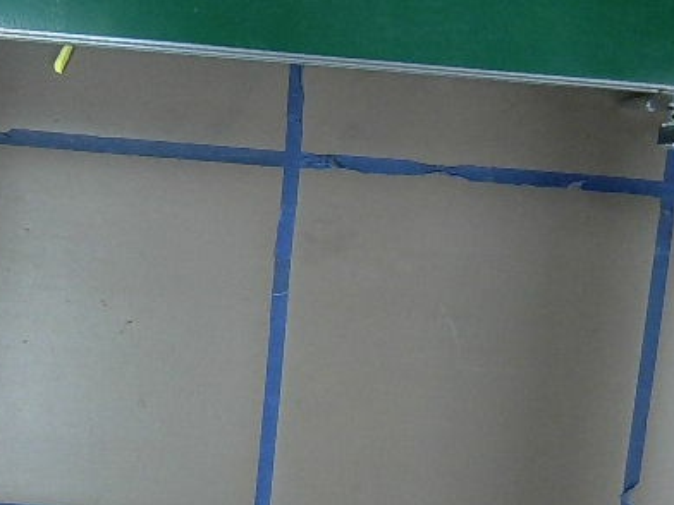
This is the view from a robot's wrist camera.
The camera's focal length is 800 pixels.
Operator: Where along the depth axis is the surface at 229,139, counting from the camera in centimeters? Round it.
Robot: 50 centimeters
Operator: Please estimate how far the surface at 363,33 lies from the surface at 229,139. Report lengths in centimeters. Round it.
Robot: 11 centimeters
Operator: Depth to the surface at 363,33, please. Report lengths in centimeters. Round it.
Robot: 43 centimeters
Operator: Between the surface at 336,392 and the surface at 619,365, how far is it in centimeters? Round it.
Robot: 18 centimeters
